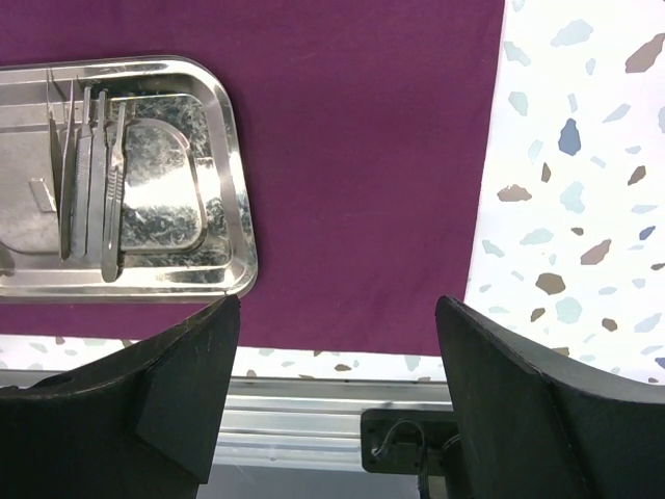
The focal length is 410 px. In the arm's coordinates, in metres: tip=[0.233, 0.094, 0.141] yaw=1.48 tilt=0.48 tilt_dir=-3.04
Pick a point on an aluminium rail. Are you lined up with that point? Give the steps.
Aluminium rail: at (301, 416)
Where the gripper would land: (358, 206)
Gap right in the picture ≈ -0.049 m
Gap up in the picture ≈ -0.194 m
Picture right, in the arm's axes = (cos(yaw), sin(yaw)) = (cos(1.48), sin(1.48)) = (0.091, 0.996)
Picture up, in the arm's axes = (-sin(yaw), cos(yaw)) = (-0.996, 0.091)
Move = gap right × picture right + gap up × picture up = -0.049 × (0.091, 0.996) + (-0.194) × (-0.996, 0.091) = (0.189, -0.066) m
Target = tip + move = (0.233, 0.094) + (0.189, -0.066) = (0.422, 0.028) m
Length of the move = √(0.189² + (-0.066)²) = 0.200 m
Lined up (within 0.02 m)? 0.200 ≥ 0.02, so no
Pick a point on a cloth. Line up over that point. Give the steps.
Cloth: at (364, 156)
Where the gripper would land: (358, 206)
Gap right in the picture ≈ 0.003 m
Gap up in the picture ≈ 0.032 m
Picture right, in the arm's axes = (cos(yaw), sin(yaw)) = (cos(1.48), sin(1.48)) = (0.091, 0.996)
Picture up, in the arm's axes = (-sin(yaw), cos(yaw)) = (-0.996, 0.091)
Move = gap right × picture right + gap up × picture up = 0.003 × (0.091, 0.996) + 0.032 × (-0.996, 0.091) = (-0.032, 0.006) m
Target = tip + move = (0.233, 0.094) + (-0.032, 0.006) = (0.201, 0.100) m
Length of the move = √((-0.032)² + 0.006²) = 0.033 m
Lined up already (within 0.02 m)? 0.033 ≥ 0.02, so no
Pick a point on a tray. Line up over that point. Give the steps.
Tray: at (223, 177)
Where the gripper would land: (358, 206)
Gap right in the picture ≈ -0.087 m
Gap up in the picture ≈ 0.018 m
Picture right, in the arm's axes = (cos(yaw), sin(yaw)) = (cos(1.48), sin(1.48)) = (0.091, 0.996)
Picture up, in the arm's axes = (-sin(yaw), cos(yaw)) = (-0.996, 0.091)
Move = gap right × picture right + gap up × picture up = -0.087 × (0.091, 0.996) + 0.018 × (-0.996, 0.091) = (-0.026, -0.085) m
Target = tip + move = (0.233, 0.094) + (-0.026, -0.085) = (0.207, 0.009) m
Length of the move = √((-0.026)² + (-0.085)²) = 0.089 m
Lined up already (within 0.02 m)? 0.089 ≥ 0.02, so no
